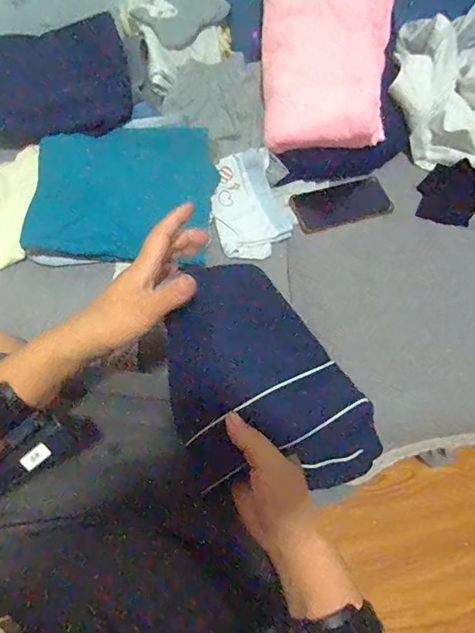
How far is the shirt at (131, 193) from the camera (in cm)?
64.4
